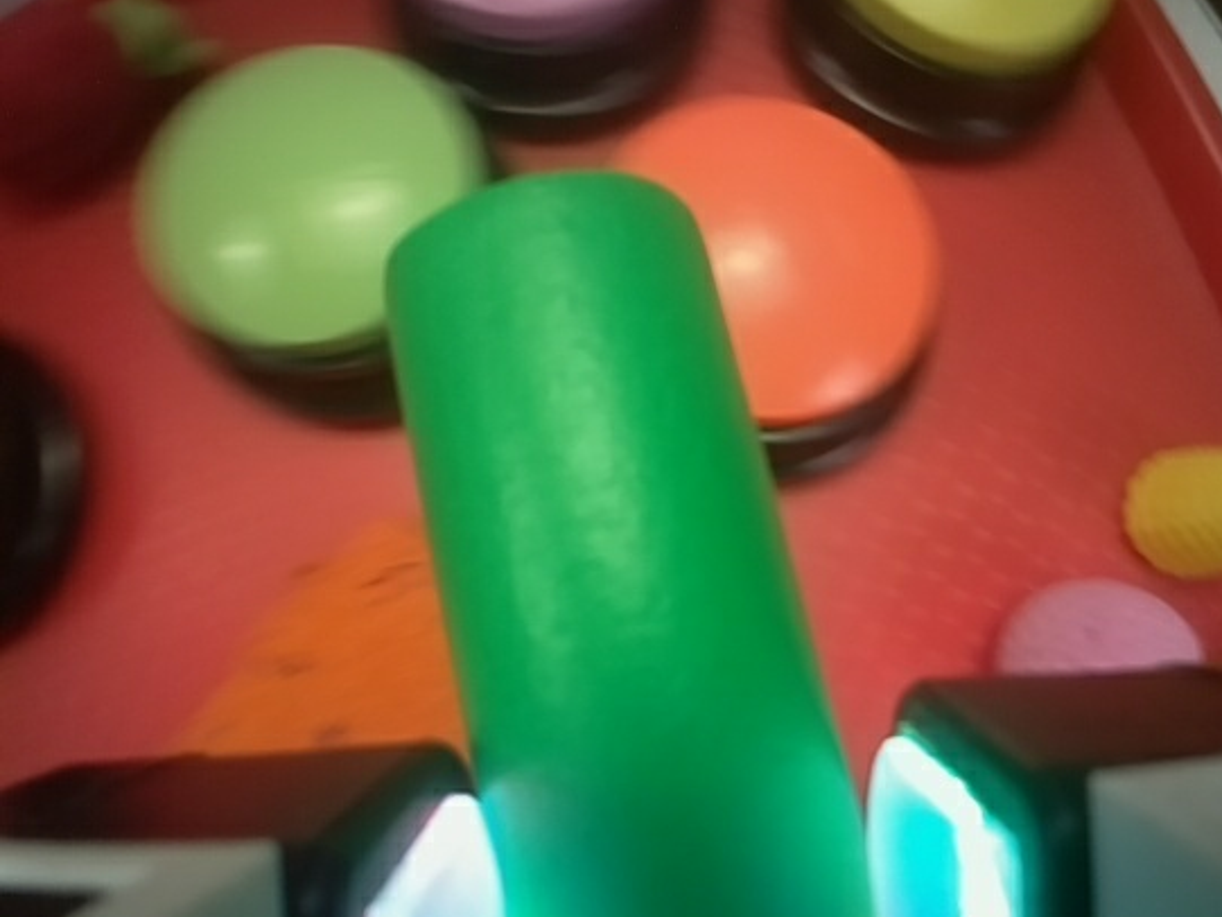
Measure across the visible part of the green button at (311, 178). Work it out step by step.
Actual span ≈ 7.5 cm
Opposite edges: (233, 361), (368, 47)
Apparent span = √((368 − 233)² + (361 − 47)²) = 342 px
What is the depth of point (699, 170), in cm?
15.6
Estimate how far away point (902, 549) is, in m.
0.186
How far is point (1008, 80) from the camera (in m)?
0.175
